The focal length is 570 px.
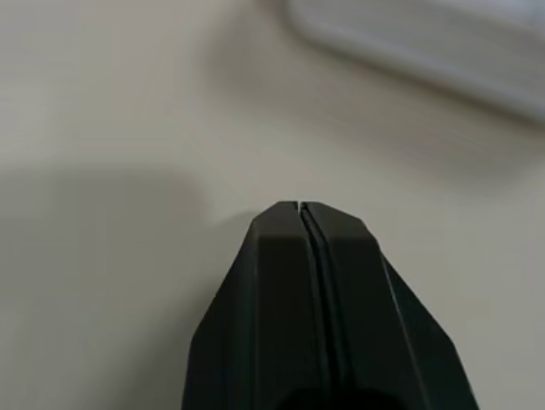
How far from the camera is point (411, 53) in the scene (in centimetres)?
12.1

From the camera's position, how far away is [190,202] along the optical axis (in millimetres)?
118

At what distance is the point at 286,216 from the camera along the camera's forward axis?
8.5 cm

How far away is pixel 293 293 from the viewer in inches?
2.63

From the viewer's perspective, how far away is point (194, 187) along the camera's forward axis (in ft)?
0.395

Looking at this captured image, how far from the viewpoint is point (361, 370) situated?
0.192 feet

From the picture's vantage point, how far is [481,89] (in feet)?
0.400

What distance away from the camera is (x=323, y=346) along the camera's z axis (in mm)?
62

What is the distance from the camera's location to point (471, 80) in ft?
0.396
